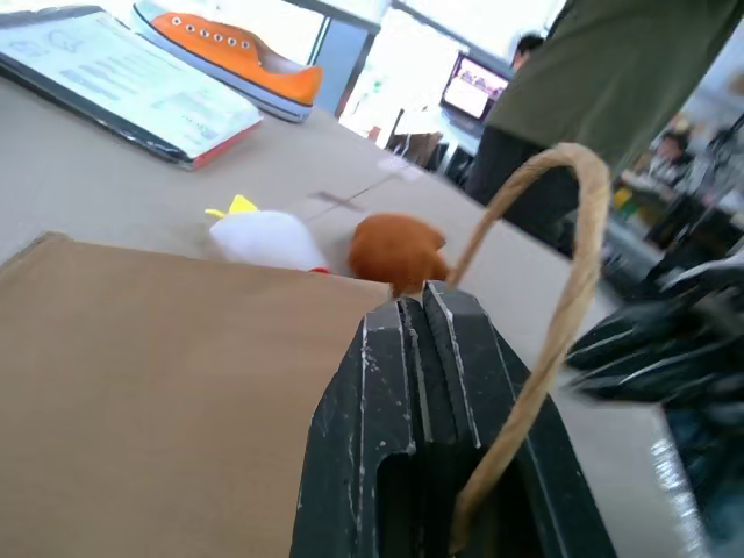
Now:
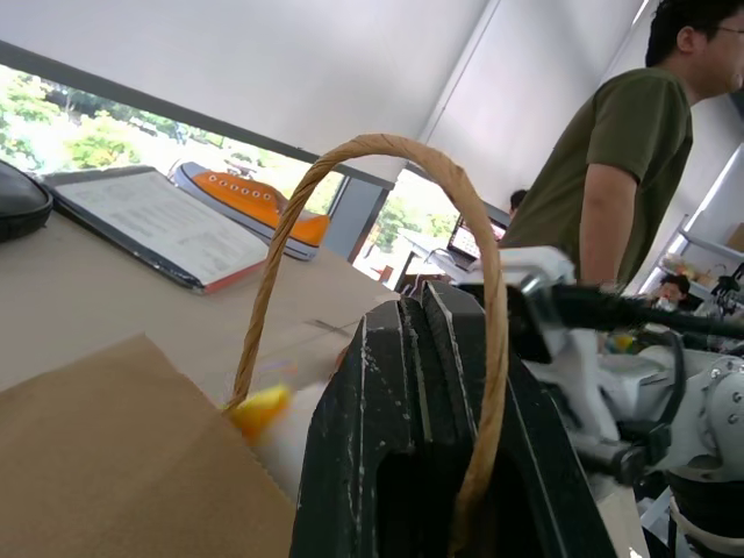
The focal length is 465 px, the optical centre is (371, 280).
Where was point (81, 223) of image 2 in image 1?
[24, 84]
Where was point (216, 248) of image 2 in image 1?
[198, 111]
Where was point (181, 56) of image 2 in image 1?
out of view
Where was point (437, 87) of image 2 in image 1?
out of view
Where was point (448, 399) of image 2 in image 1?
on the gripper
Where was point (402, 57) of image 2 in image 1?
out of view
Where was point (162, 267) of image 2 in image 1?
[137, 139]
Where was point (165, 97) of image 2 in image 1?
out of view
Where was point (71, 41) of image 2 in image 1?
out of view
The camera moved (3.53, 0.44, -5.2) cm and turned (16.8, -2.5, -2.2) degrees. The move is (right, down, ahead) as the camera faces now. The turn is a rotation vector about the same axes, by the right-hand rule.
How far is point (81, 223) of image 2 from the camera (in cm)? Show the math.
Match in image 1: (24, 84)
Lens distortion: small
Corrected for the turn = (24, 84) rotated by (-16.8, 2.5, 2.2) degrees = (83, 223)
Shift in x = 83 - 81 = 2 px, too small to triangulate
Depth by eye ~ 49.5 cm
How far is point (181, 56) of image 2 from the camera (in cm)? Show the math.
Match in image 1: out of view, so can't triangulate
Depth by eye ~ 69.5 cm
